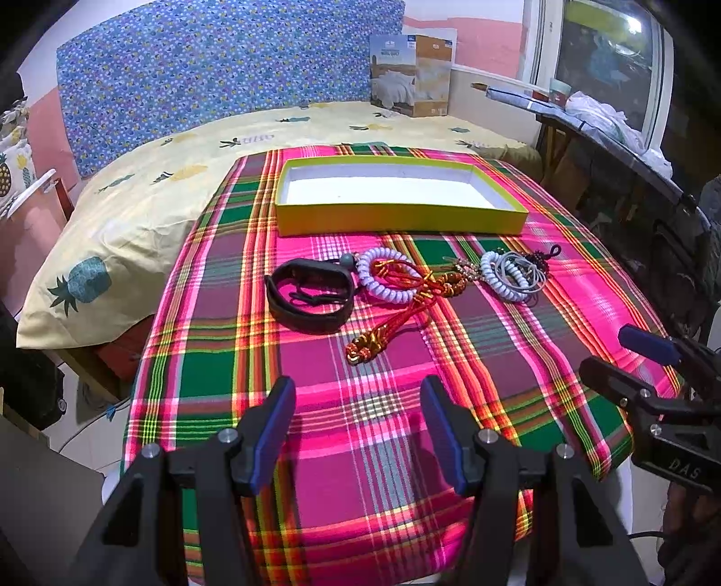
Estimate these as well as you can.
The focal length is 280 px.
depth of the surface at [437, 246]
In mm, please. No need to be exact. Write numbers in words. two hundred fifty-six millimetres
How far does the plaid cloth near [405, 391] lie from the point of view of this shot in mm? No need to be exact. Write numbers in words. one hundred fifty-six millimetres
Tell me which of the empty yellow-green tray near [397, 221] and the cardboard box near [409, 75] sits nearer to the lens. the empty yellow-green tray
